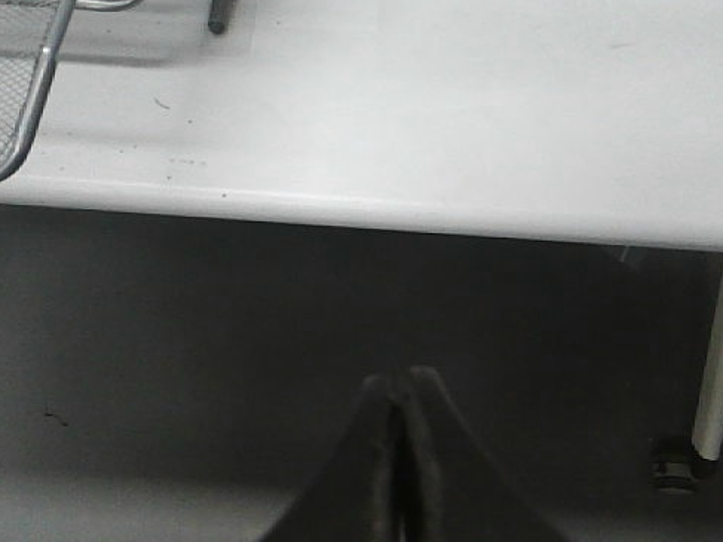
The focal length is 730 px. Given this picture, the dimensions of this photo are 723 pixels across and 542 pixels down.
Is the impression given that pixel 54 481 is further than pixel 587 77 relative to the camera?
Yes

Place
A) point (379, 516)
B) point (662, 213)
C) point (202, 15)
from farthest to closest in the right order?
1. point (202, 15)
2. point (662, 213)
3. point (379, 516)

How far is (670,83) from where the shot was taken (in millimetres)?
420

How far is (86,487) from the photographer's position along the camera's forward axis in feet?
3.471

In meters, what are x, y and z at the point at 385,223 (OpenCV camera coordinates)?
(0.013, -0.026, 0.396)

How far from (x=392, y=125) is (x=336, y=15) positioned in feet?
0.291

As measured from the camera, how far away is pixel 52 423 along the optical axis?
3.595ft

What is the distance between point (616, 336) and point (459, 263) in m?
0.262

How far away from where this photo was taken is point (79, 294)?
45.94 inches

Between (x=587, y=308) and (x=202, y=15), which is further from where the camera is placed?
(x=587, y=308)

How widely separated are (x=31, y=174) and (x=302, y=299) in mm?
747

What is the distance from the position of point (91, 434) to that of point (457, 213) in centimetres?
86.3

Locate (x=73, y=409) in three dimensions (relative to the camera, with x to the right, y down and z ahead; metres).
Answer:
(-0.417, 0.199, 1.101)

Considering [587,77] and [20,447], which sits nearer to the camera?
[587,77]

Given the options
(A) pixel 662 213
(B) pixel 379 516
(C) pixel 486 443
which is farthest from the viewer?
(C) pixel 486 443

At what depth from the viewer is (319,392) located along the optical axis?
3.587 feet

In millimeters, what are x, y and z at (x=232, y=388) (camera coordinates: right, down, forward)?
(-190, 172, 1101)

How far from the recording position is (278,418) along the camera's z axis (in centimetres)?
108.3

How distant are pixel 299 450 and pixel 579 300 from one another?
1.572 feet

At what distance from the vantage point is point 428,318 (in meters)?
1.127

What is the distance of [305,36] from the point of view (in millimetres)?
441

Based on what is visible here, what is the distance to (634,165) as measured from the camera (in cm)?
39.8

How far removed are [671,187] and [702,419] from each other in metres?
0.645
